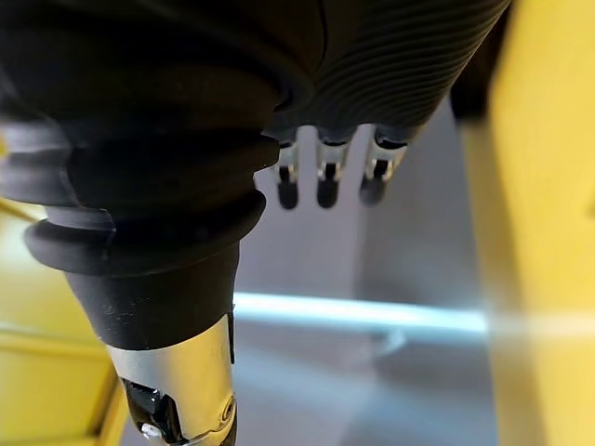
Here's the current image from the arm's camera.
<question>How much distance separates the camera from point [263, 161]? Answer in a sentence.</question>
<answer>Point [263, 161] has a depth from the camera of 71 mm.</answer>
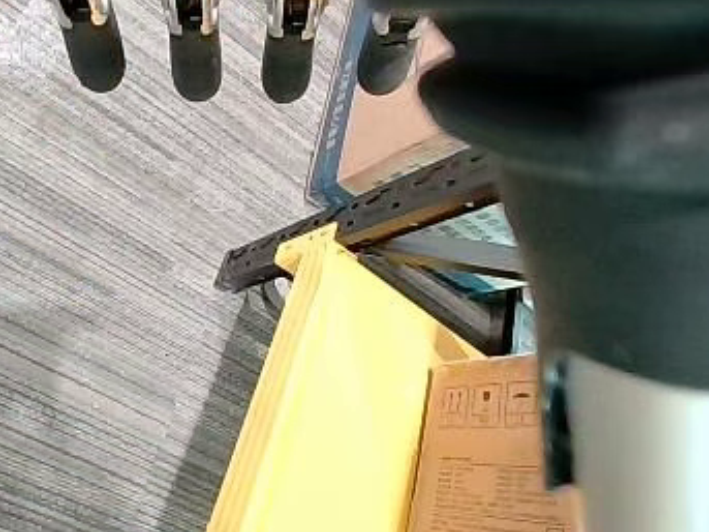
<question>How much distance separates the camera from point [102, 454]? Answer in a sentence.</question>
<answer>Point [102, 454] has a depth from the camera of 606 mm.</answer>
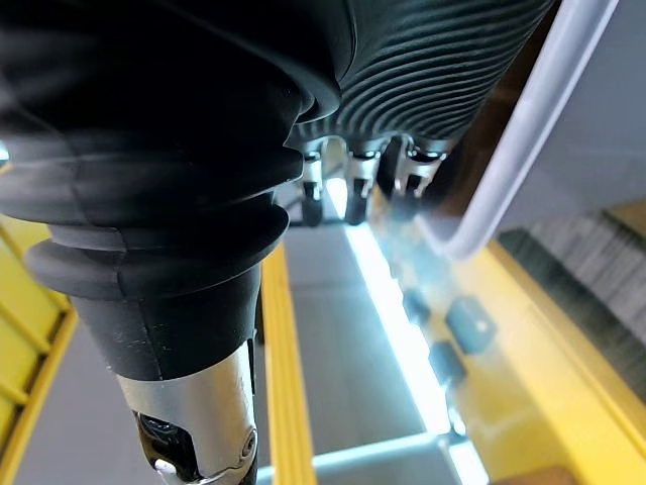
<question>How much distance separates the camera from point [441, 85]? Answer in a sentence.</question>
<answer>Point [441, 85] has a depth from the camera of 84 mm.</answer>
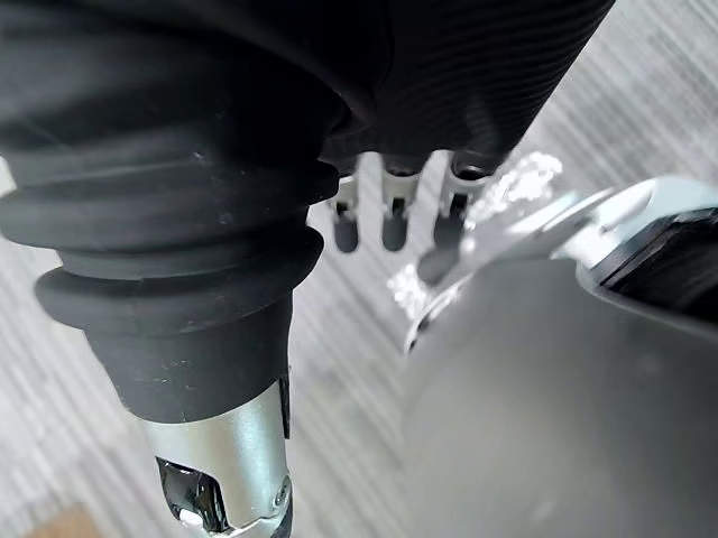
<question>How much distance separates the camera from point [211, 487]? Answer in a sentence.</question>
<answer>Point [211, 487] has a depth from the camera of 76 mm.</answer>
